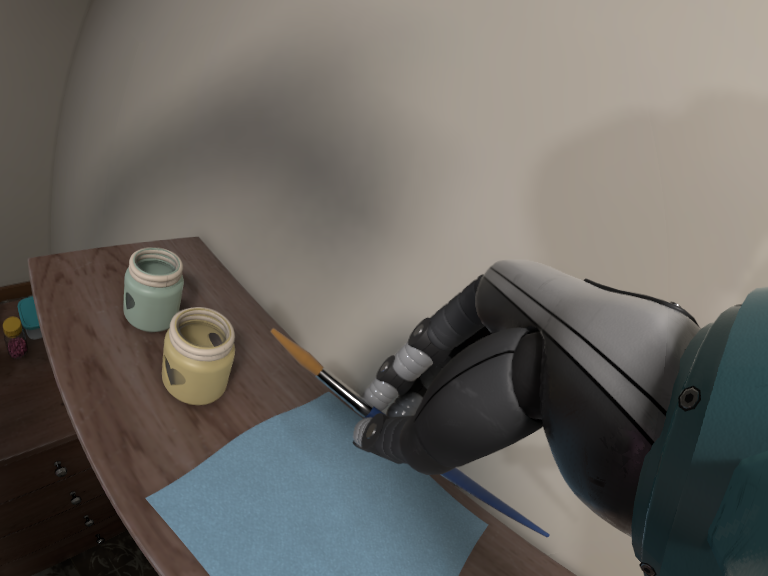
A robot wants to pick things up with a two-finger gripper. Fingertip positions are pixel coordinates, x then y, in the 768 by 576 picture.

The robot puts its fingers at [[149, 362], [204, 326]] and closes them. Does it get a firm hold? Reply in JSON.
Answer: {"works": true}

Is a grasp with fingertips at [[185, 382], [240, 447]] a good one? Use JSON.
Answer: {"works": false, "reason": "finger_hits_object"}

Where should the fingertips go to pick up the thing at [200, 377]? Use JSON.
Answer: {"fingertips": [[150, 348], [244, 368]]}

